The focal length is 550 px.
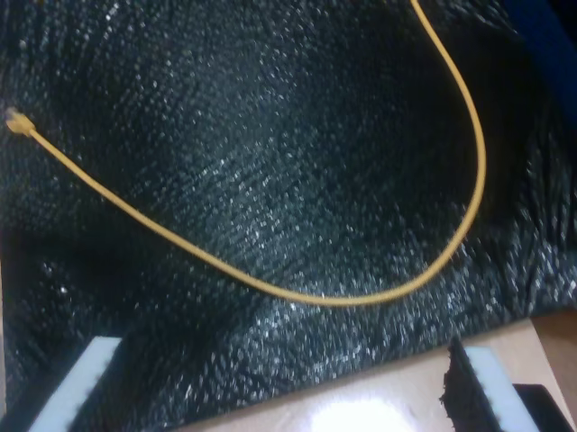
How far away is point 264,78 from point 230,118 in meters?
0.053

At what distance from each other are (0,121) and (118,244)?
172 mm

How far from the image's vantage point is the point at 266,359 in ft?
1.397

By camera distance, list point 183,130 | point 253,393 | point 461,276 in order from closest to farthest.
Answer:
point 253,393 → point 461,276 → point 183,130

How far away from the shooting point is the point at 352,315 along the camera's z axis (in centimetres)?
43.8

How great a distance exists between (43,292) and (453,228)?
0.341 m

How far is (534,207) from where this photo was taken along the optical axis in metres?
0.471

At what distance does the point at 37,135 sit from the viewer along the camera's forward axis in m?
0.500

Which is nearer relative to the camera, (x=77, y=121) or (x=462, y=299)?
(x=462, y=299)

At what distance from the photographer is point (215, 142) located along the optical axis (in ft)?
1.644

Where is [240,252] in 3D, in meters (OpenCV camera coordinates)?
(-0.046, 0.032, 0.460)

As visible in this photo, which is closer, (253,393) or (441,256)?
(253,393)

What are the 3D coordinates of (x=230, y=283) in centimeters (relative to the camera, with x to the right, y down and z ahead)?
(-5.3, 5.6, 44.8)

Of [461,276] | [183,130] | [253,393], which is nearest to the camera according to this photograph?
[253,393]

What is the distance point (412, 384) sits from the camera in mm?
449

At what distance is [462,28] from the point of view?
1.796 ft

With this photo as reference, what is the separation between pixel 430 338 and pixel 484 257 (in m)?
0.083

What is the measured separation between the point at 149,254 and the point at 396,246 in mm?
206

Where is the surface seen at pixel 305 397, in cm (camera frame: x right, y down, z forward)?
(0.8, 14.8, 44.5)

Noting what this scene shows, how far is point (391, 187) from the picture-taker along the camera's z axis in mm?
480

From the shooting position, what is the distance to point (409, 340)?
431 mm

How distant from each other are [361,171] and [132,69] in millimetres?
243
